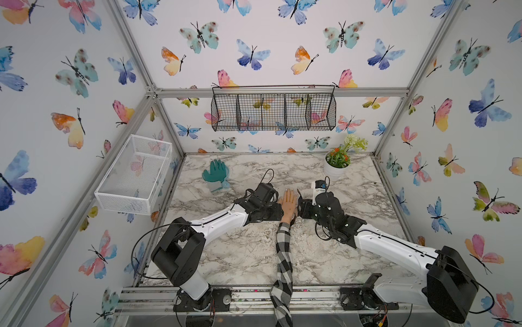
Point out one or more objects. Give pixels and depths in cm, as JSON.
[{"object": "potted plant white pot", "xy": [337, 160], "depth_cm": 100.0}, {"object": "green rubber glove", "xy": [219, 171], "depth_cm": 114.1}]
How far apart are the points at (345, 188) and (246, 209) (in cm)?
65.3
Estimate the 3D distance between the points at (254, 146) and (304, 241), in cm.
62.2
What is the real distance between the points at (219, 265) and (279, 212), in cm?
33.3
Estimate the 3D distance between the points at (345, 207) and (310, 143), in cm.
42.8
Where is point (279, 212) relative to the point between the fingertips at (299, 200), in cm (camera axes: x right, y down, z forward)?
-8.2, 3.8, -3.8
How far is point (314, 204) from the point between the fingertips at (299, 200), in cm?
10.7
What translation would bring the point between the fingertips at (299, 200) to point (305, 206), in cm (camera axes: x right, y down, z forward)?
0.6, 0.6, -11.0
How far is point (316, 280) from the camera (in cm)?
80.3
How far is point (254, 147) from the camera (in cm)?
124.9
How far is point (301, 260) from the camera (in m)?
0.848
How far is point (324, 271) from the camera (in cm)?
82.4
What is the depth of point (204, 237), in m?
0.472
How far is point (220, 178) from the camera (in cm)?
108.9
